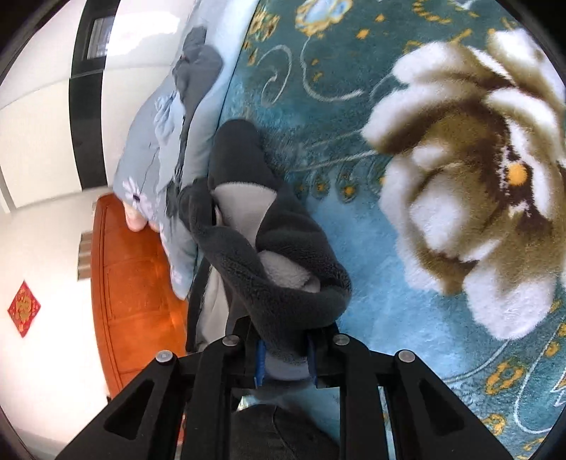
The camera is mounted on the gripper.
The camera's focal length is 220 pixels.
How far away from the viewer does the orange wooden headboard near 131,283 sit? -> Roughly 966 mm from the viewpoint.
What's the camera depth reading for the spot at 158,208? -> Close to 811 mm.
distance from the spot at 118,231 to the orange wooden headboard near 131,283? -> Approximately 399 mm.
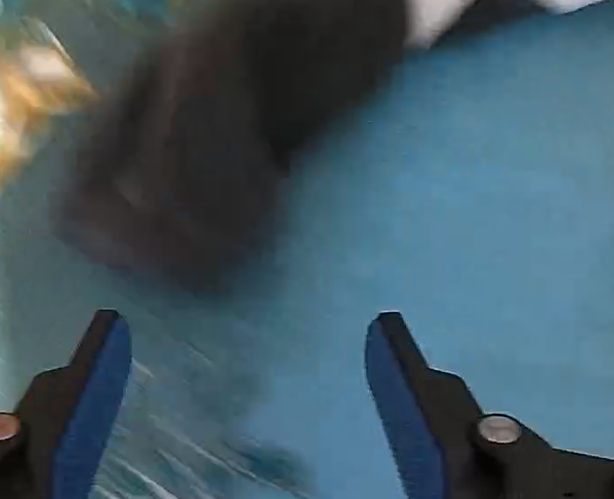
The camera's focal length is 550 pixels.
How far away from the viewer does the black cuff near 234,104 sit? -> Roughly 156 mm from the viewpoint.
What's the camera depth reading for the spot at 514,449? -> Close to 76 mm.
distance from the spot at 328,392 to the black cuff near 234,104? -> Approximately 94 mm.
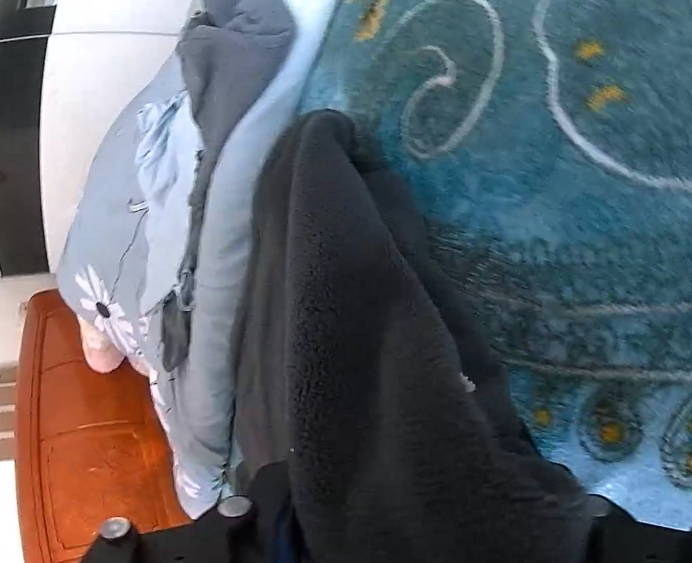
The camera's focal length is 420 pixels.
How far away from the viewer does the orange wooden headboard near 88,438 sit? -> Roughly 967 mm from the viewpoint.
What's the camera depth reading for the spot at 666,507? -> Close to 71 mm.
distance from the orange wooden headboard near 88,438 to the spot at 421,158? -> Approximately 1221 mm.
